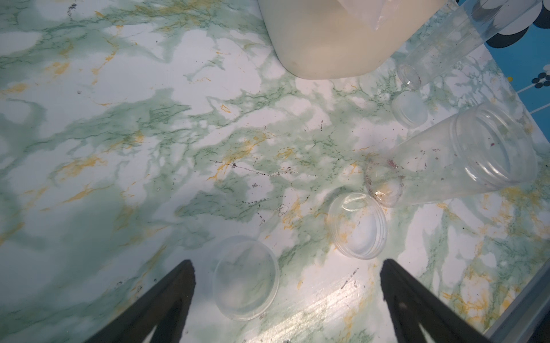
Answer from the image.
shift to point the jaws at the small lid seen at 409,110 ... right: 19.3 cm; up: 2.0 cm
